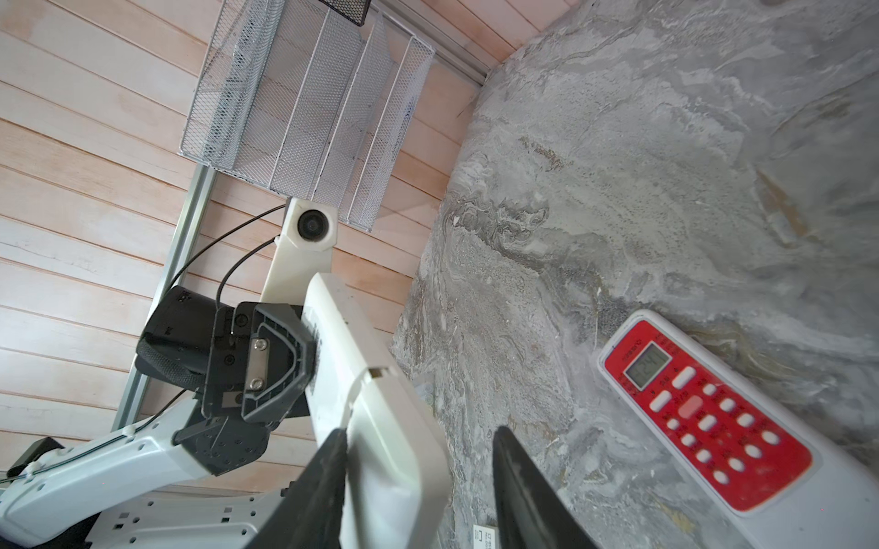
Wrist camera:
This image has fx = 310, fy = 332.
If I wanted my jaws lined up with the white plastic remote control, how far would I slide sideways, in inches? No need to be exact. 6 inches right
